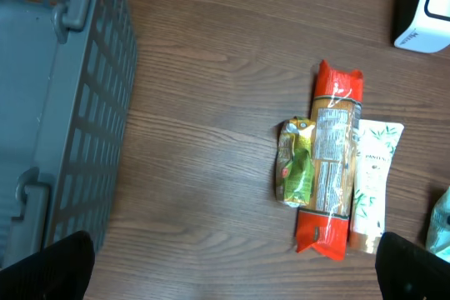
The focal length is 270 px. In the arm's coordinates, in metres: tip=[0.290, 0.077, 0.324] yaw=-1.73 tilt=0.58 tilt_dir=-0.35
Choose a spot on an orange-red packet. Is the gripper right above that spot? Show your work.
Orange-red packet: pixel (322, 234)
Spot straight below the gripper: (203, 195)
Error right in the picture: about 0.173 m
Error up in the picture: about -0.054 m
Picture right, in the arm's axes = (cos(yaw), sin(yaw)) = (cos(-1.73), sin(-1.73)) = (-0.159, -0.987)
Picture up, in the arm's axes = (-sin(yaw), cos(yaw)) = (0.987, -0.159)
Move = error right * picture right + error up * picture up = 0.173 * (-0.159, -0.987) + (-0.054) * (0.987, -0.159) = (-0.081, -0.162) m
New position = tip + move = (0.290, 0.077) + (-0.081, -0.162) = (0.209, -0.085) m
Distance to move = sqrt((-0.081)^2 + (-0.162)^2) = 0.181 m
Lined up (within 0.02 m)? 0.181 >= 0.02, so no
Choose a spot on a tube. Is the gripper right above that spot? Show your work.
Tube: pixel (381, 133)
Spot straight below the gripper: (203, 195)
Error right in the picture: about 0.284 m
Error up in the picture: about 0.102 m
Picture right, in the arm's axes = (cos(yaw), sin(yaw)) = (cos(-1.73), sin(-1.73)) = (-0.159, -0.987)
Picture up, in the arm's axes = (-sin(yaw), cos(yaw)) = (0.987, -0.159)
Move = error right * picture right + error up * picture up = 0.284 * (-0.159, -0.987) + 0.102 * (0.987, -0.159) = (0.056, -0.297) m
New position = tip + move = (0.290, 0.077) + (0.056, -0.297) = (0.346, -0.220) m
Distance to move = sqrt(0.056^2 + (-0.297)^2) = 0.302 m
Lined up (within 0.02 m)? 0.302 >= 0.02, so no
